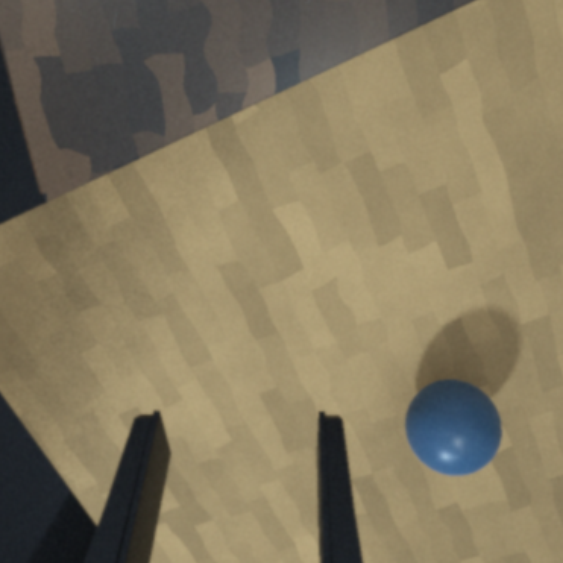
front-most of the surface at (25, 399), the surface at (29, 62) = The surface at (29, 62).
front-most of the ball at pixel (452, 427), the surface at (5, 137) = The ball at pixel (452, 427).
front-most of the surface at (363, 47), the surface at (47, 242) = The surface at (363, 47).
